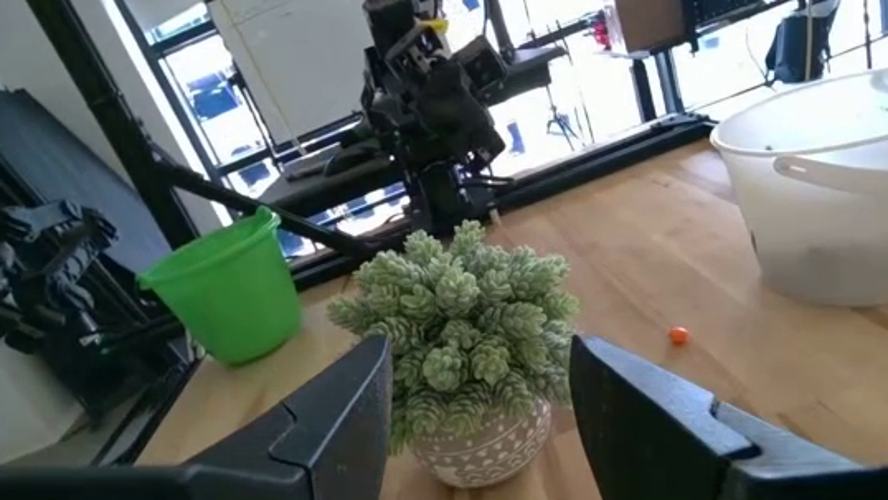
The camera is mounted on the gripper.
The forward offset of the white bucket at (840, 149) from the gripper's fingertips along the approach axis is 19.8cm.
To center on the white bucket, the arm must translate right.
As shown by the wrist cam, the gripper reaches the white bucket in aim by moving up.
